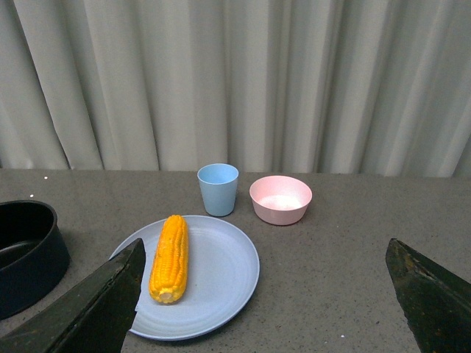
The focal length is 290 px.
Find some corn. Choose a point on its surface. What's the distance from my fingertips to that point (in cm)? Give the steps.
Where the fingertips would meet: pixel (259, 245), depth ≈ 10.0 cm
Corn: pixel (170, 258), depth ≈ 40.5 cm
Ahead = object depth - fingertip depth = 40.5 - 10.0 = 30.5 cm
Right of the fingertips ≈ -9.9 cm
Down from the fingertips ≈ 8.6 cm
Straight-line distance = sqrt(ahead^2 + right^2 + down^2) = sqrt(30.5^2 + (-9.9)^2 + 8.6^2) = 33.2 cm
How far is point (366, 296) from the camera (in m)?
0.411
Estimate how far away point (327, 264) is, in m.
0.463
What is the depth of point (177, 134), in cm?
69.0
